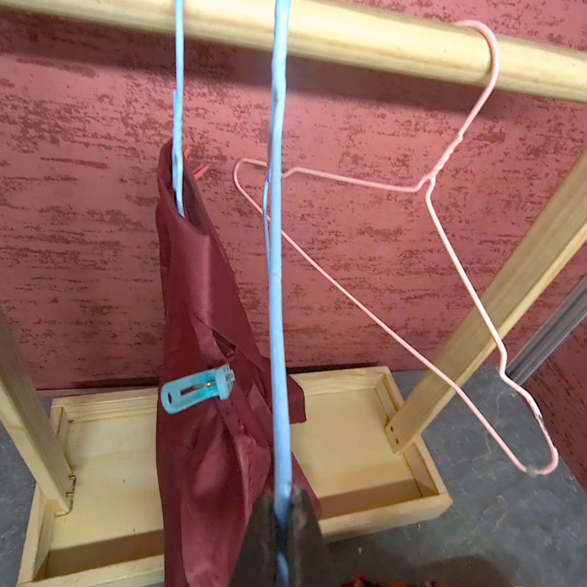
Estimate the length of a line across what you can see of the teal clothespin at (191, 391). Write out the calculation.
Actual size ≈ 3.7 cm
Edges: (161, 401), (234, 379)
Size in the image = √((234 - 161)² + (401 - 379)²) = 76 px
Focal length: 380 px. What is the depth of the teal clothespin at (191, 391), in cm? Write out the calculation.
Distance from the camera = focal length · actual size / size in the image = 380 · 3.7 / 76 = 18.5 cm
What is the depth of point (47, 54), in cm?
33.8
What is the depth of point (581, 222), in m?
0.35
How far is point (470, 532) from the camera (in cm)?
58.9
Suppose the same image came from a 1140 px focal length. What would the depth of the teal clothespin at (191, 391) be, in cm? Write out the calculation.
Distance from the camera = focal length · actual size / size in the image = 1140 · 3.7 / 76 = 55.5 cm
